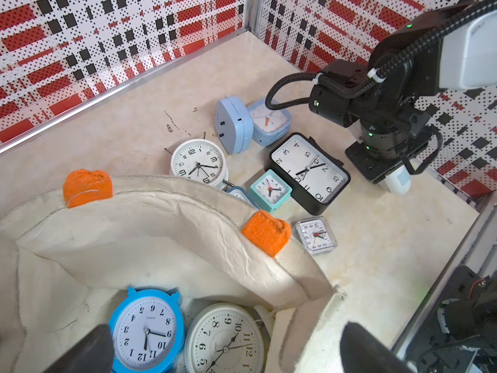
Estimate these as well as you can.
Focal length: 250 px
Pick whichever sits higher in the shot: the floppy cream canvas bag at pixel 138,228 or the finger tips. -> The floppy cream canvas bag at pixel 138,228.
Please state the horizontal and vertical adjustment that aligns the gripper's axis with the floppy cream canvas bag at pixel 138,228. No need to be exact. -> Left 97 millimetres, then down 63 millimetres.
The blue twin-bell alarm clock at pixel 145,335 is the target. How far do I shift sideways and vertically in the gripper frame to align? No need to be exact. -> Left 114 millimetres, then down 228 millimetres.
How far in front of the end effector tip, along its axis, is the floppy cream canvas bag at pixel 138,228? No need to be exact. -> Approx. 166 millimetres.
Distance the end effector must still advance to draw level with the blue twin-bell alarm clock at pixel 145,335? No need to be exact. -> Approx. 165 millimetres.
